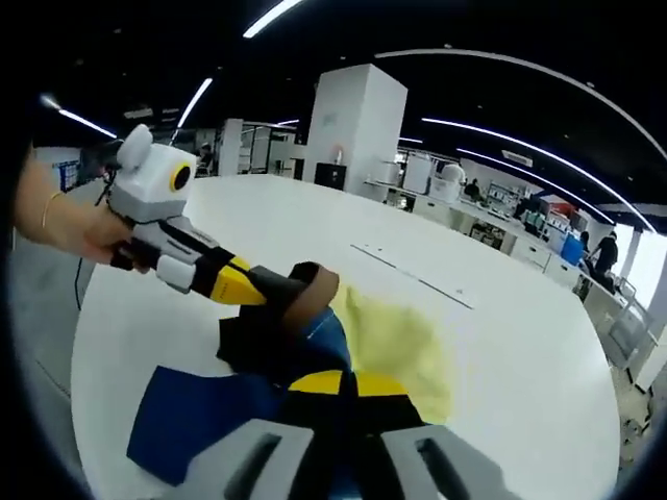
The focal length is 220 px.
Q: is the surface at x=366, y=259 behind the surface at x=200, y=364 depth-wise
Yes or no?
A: yes
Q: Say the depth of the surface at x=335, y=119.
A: roughly 2455 mm
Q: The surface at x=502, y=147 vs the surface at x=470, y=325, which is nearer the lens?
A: the surface at x=470, y=325
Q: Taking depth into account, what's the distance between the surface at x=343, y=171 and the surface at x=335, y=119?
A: roughly 815 mm
